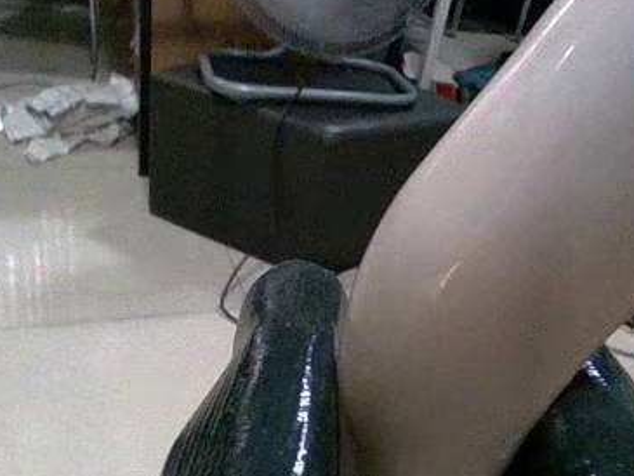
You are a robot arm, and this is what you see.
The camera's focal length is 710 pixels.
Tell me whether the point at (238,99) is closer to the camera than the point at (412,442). nope
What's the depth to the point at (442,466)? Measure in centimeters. 6.5 cm
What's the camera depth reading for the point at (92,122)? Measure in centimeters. 155.7 cm
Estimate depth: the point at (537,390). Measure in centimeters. 6.0 cm
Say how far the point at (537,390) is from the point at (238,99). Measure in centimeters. 116.0 cm
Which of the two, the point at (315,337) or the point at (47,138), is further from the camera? the point at (47,138)
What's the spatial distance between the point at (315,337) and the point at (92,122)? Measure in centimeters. 158.5 cm
